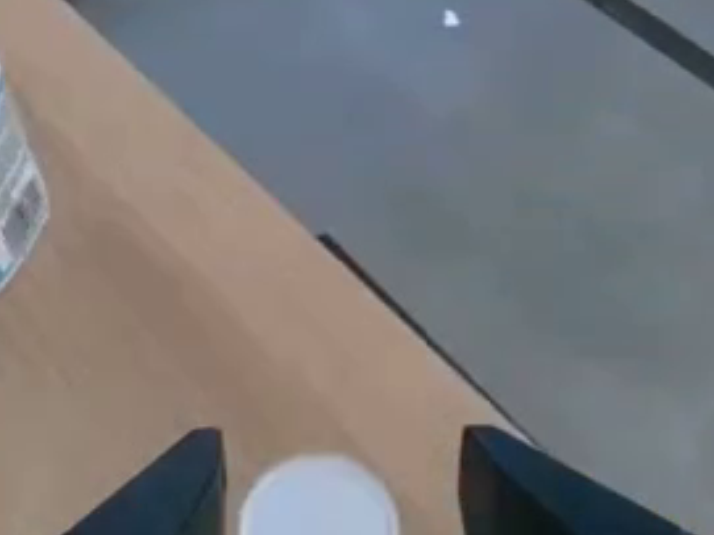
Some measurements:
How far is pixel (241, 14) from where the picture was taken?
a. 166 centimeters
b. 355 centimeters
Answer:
a
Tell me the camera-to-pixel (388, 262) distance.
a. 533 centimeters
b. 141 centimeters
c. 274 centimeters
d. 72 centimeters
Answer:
b
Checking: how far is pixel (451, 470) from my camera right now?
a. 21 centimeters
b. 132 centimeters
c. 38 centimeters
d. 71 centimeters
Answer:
a
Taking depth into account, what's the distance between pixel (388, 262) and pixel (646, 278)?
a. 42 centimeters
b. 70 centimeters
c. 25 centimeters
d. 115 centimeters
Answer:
a
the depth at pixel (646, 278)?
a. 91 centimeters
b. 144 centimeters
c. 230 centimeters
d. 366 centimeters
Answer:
b
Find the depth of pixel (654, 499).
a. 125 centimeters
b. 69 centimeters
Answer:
a
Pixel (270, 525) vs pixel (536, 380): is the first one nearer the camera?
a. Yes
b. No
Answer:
a
